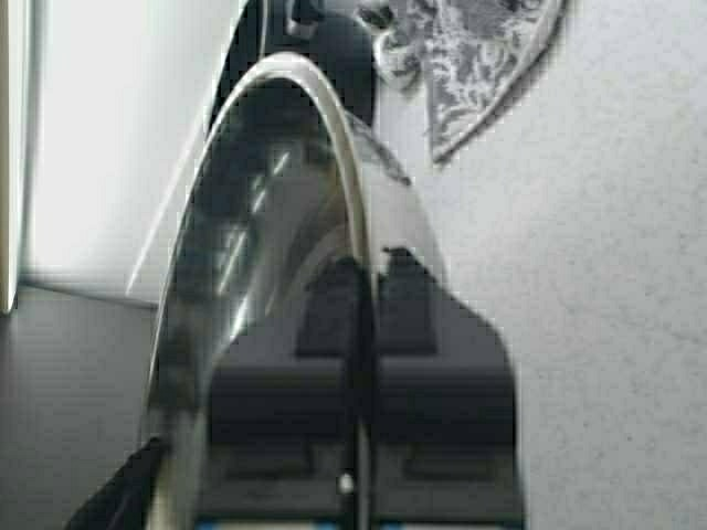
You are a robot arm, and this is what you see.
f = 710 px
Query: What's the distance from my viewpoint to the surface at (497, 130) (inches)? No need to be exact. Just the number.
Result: 14
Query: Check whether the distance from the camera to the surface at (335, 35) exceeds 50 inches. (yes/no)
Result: no
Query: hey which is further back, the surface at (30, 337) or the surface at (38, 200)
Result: surface at (30, 337)
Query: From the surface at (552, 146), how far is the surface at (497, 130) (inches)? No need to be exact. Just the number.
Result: 2
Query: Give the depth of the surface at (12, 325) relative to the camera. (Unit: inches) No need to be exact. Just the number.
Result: 50
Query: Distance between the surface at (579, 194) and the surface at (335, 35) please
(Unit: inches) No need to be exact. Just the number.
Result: 13
